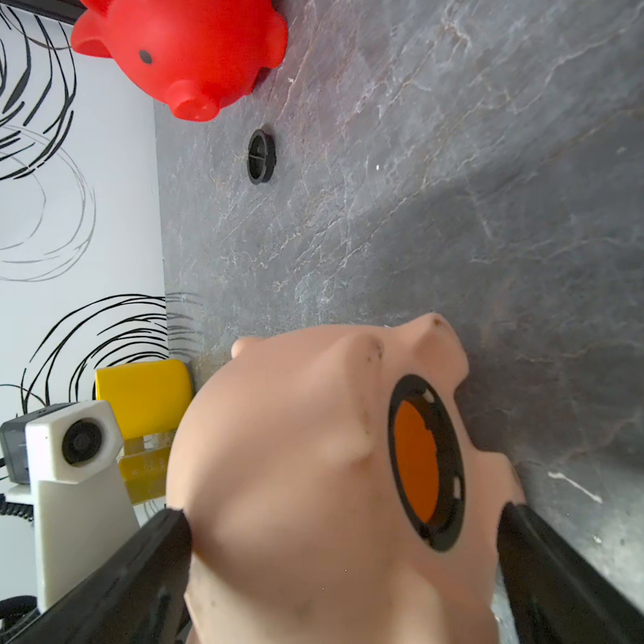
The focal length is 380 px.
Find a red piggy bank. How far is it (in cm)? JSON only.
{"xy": [189, 31], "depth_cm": 20.4}
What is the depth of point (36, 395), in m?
0.540
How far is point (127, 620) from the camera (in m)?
0.074
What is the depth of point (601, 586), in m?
0.068
